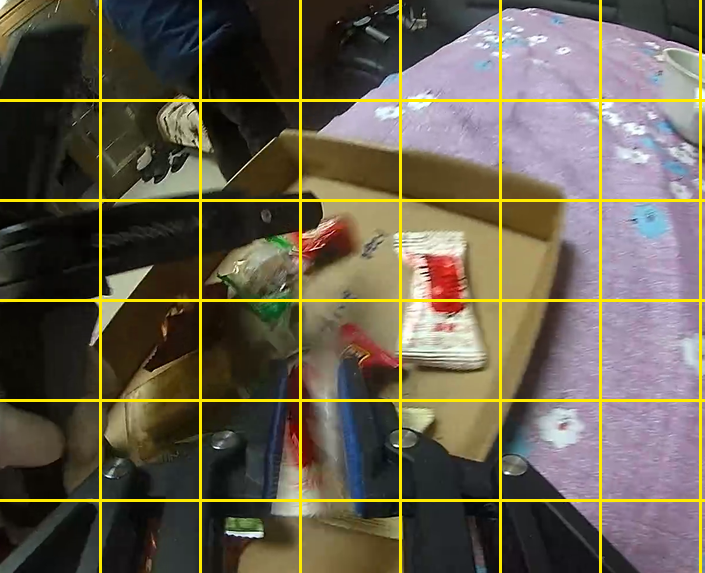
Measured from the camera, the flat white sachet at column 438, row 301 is 16.2 cm away.
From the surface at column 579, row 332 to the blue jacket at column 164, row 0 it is 108.6 cm.
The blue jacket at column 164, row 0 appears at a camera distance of 62.1 cm.
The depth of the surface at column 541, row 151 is 22.4 cm.
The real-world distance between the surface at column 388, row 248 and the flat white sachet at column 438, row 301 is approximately 5.8 cm.
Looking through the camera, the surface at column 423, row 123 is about 27.8 cm away.
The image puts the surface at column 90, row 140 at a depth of 207.9 cm.
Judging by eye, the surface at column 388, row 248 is 20.9 cm from the camera.
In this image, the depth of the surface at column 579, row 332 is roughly 15.1 cm.
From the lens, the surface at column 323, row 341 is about 18.1 cm away.
